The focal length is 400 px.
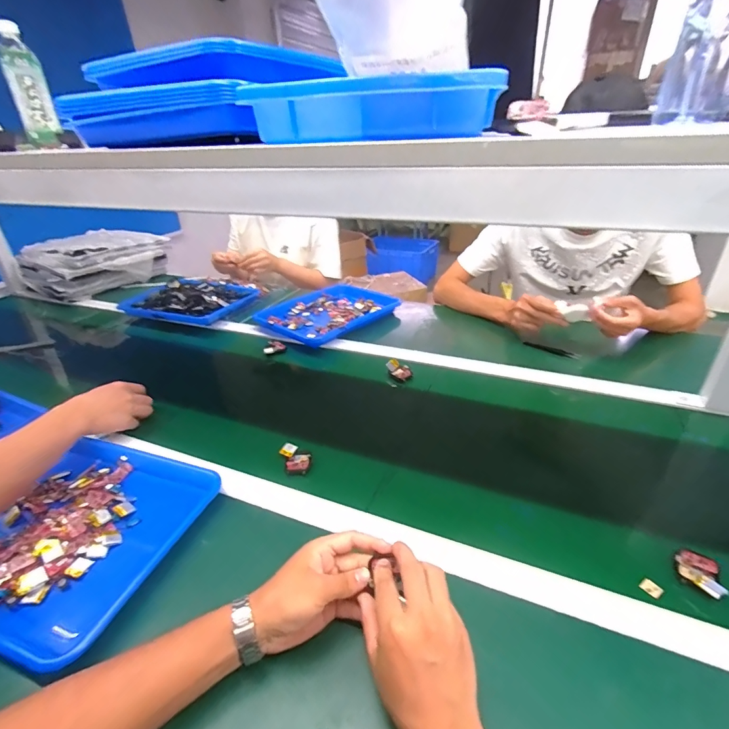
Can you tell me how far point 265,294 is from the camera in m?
1.18

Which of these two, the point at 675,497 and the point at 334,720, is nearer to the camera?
the point at 334,720

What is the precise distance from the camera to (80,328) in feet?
4.09

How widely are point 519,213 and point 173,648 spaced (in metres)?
0.43

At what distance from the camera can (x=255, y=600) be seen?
0.36 metres

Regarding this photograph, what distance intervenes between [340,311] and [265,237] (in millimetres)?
481

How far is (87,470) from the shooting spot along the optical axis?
1.869 feet

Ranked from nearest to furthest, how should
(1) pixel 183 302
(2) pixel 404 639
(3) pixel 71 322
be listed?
(2) pixel 404 639, (1) pixel 183 302, (3) pixel 71 322

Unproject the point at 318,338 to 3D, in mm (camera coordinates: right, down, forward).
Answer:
(-102, -58, 899)

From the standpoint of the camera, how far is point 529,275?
102.1 centimetres

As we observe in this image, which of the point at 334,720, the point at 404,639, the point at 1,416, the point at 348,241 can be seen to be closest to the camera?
the point at 404,639

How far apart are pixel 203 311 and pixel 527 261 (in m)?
0.83

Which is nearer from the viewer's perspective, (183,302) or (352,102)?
(352,102)

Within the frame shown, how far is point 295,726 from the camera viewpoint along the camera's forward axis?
0.34 metres

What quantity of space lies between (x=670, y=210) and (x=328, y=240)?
1.11m

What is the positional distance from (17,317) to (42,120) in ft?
2.19

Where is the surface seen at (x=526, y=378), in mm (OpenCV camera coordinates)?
(321, 28, 798)

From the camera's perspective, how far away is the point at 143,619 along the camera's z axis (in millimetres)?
426

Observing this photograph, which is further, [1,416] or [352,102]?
[1,416]

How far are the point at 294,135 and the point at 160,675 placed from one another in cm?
45.9

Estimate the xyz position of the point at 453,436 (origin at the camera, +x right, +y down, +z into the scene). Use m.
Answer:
(0.217, 0.176, 0.979)

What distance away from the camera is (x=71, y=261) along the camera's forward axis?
117.7 cm

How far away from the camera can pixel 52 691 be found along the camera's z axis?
306mm
